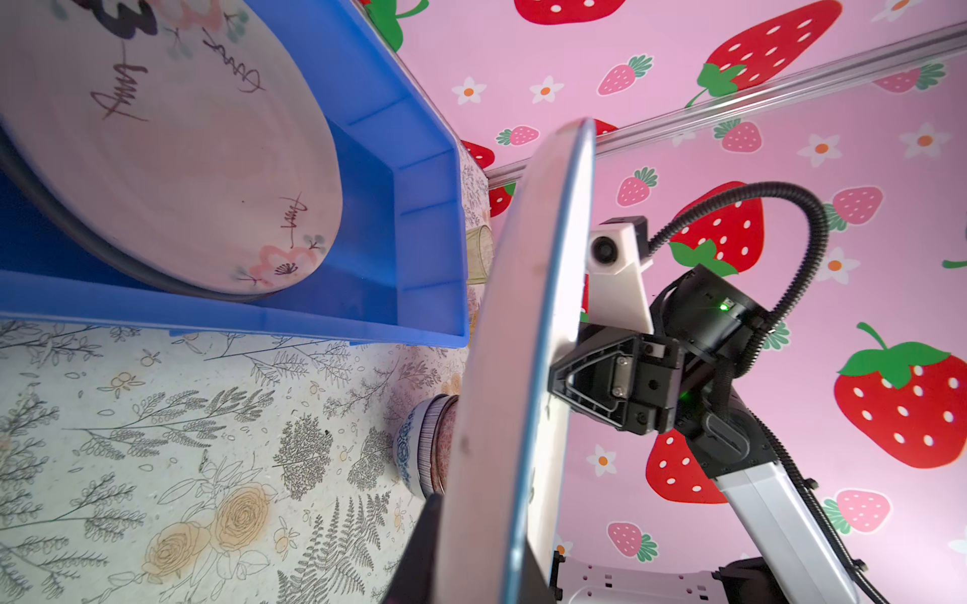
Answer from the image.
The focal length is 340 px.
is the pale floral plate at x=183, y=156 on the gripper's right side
nope

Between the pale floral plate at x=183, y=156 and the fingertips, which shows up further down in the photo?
The fingertips are further down in the photo.

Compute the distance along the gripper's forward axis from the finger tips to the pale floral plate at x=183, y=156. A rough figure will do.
6in or so.

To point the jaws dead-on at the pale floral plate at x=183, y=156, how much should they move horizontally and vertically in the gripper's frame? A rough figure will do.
It's 7in to the left and 3in up.

